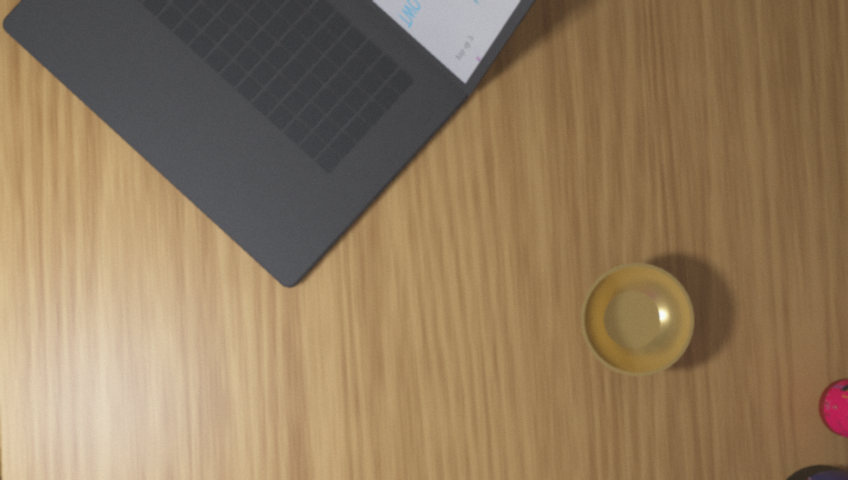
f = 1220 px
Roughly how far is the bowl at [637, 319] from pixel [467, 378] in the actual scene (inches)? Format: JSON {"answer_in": 6.2}
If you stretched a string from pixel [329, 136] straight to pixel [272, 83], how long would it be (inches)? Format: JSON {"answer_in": 2.7}
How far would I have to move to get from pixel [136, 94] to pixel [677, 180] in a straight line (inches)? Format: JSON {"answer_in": 19.1}
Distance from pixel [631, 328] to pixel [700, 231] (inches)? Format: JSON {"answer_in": 4.2}
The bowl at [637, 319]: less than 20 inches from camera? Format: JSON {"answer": false}
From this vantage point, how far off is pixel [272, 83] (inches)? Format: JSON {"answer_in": 42.2}
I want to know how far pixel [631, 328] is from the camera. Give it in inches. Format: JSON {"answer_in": 41.9}
